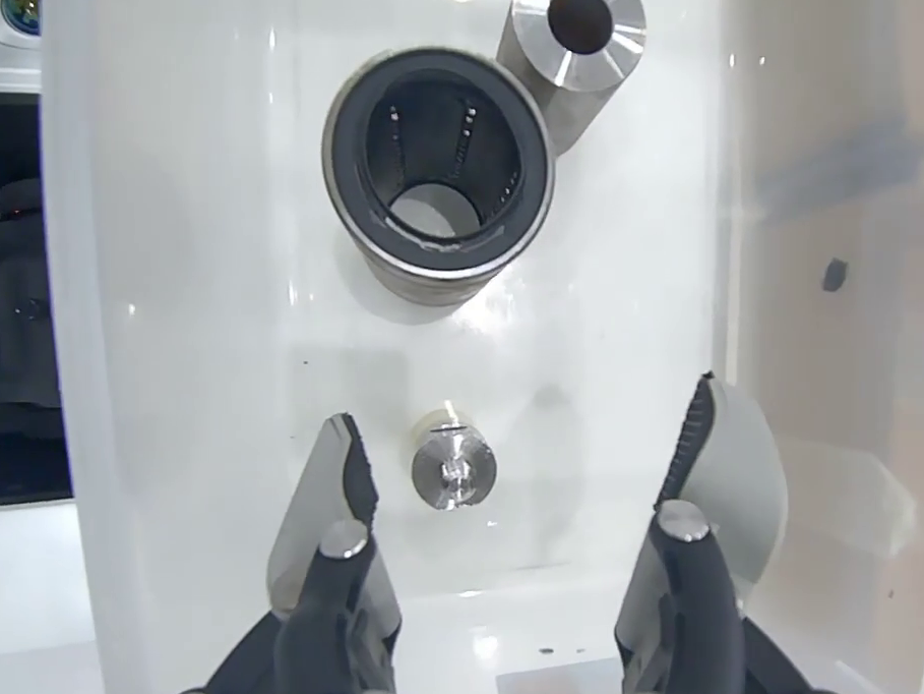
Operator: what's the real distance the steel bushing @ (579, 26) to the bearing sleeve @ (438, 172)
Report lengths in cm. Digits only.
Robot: 5.9
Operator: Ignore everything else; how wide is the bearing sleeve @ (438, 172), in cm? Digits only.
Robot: 5.1
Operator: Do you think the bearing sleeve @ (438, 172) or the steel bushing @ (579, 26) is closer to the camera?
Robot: steel bushing
